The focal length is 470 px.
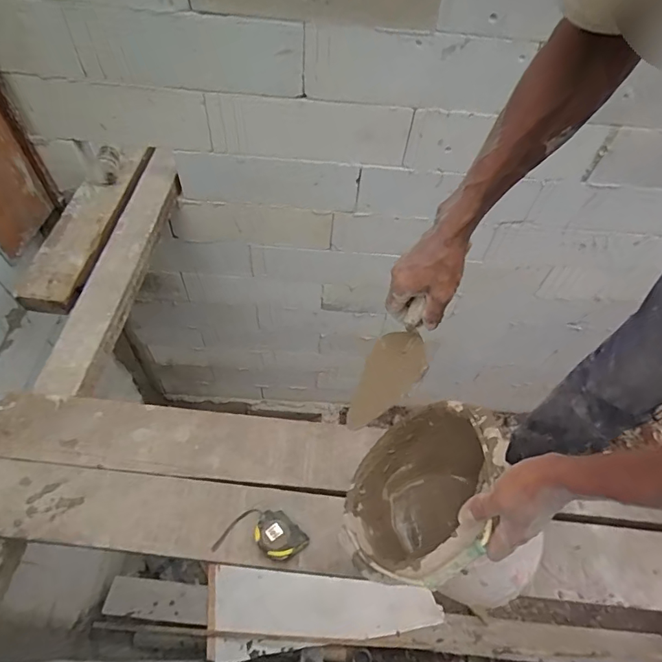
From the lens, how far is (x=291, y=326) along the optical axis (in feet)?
7.96

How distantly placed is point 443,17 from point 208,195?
0.95 metres

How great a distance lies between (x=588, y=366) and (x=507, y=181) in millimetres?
345

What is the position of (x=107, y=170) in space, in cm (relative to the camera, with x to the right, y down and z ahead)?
(-77.5, -55.5, 163.2)

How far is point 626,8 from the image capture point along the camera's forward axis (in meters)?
0.35

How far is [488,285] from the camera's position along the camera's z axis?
2.03m

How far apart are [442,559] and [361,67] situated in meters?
1.22

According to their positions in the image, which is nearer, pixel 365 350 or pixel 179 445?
pixel 179 445

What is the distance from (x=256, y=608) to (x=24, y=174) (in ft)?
6.97

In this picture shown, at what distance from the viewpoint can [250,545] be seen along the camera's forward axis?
0.94 m

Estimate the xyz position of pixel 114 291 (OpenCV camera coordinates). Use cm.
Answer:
(-63.1, -11.6, 137.5)

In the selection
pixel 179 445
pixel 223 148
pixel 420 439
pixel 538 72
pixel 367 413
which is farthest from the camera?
pixel 223 148

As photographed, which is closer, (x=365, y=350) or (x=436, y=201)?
(x=436, y=201)

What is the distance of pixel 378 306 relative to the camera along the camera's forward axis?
7.150 ft

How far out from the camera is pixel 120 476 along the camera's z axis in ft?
3.30

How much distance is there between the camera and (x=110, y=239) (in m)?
1.50

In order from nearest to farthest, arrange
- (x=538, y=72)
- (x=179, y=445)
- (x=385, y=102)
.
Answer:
(x=538, y=72) → (x=179, y=445) → (x=385, y=102)

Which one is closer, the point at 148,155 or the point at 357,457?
the point at 357,457

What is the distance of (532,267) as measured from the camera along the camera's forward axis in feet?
6.32

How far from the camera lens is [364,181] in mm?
1580

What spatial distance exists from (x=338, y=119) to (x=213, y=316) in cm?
129.5

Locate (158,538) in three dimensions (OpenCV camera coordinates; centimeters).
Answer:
(-34.0, 40.9, 92.8)

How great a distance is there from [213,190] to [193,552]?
3.974 feet
